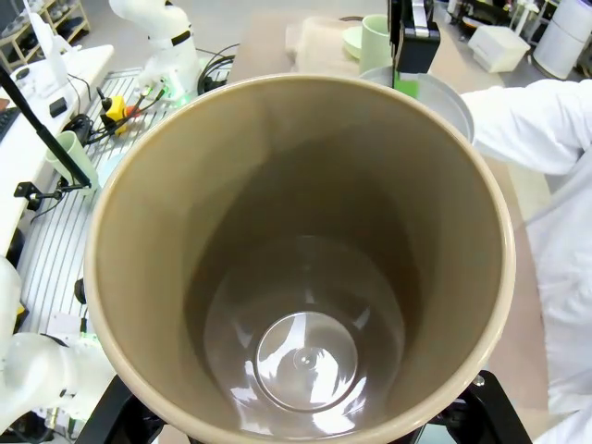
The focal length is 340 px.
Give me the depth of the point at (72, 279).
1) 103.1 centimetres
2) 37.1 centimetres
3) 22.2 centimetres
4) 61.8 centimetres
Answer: 4
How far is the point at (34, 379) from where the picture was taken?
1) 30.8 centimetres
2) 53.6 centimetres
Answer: 1
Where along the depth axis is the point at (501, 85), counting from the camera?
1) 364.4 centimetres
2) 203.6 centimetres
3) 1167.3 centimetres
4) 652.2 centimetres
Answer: 2
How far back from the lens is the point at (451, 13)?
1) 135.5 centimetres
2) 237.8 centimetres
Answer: 2
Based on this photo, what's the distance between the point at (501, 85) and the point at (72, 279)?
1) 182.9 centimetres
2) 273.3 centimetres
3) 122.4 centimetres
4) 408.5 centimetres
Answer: 2
